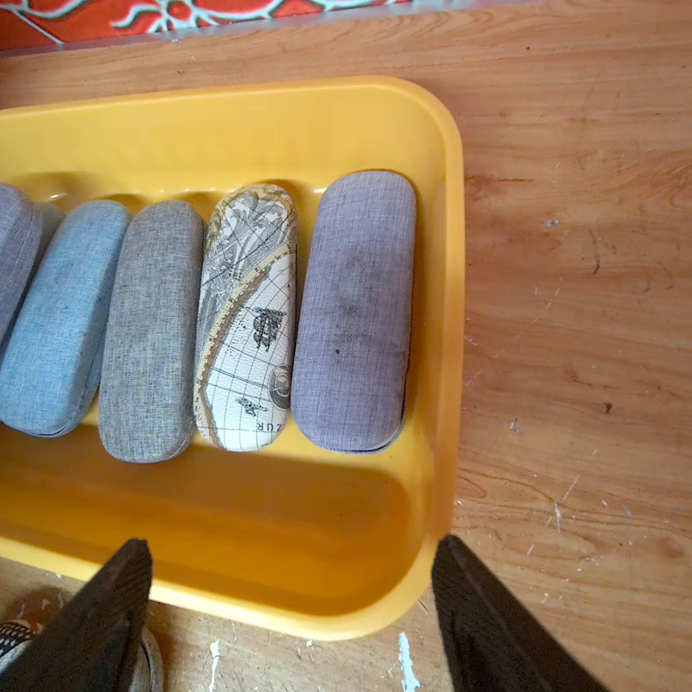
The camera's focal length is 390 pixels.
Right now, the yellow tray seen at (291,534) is 13.4 centimeters from the gripper tips.
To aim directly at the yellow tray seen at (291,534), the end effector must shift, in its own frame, down.
